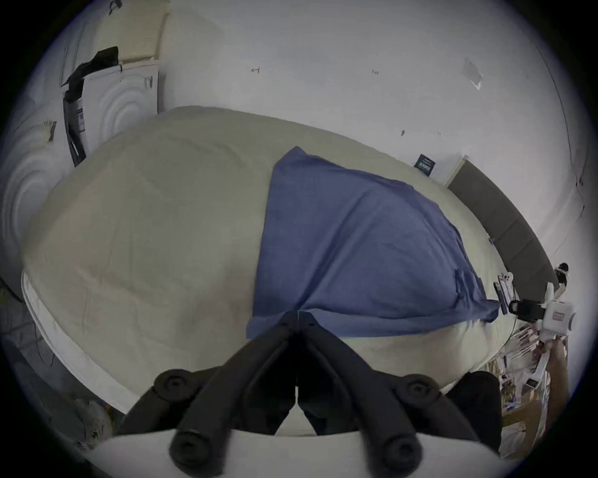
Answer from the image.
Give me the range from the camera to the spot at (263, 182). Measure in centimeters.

34.3 cm

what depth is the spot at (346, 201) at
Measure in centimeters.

36.8 cm

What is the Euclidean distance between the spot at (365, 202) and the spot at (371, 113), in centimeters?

86.1 cm

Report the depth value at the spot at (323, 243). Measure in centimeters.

28.2 cm

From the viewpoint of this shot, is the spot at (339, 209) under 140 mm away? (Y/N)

N

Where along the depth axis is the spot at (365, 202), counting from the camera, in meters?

0.384 m

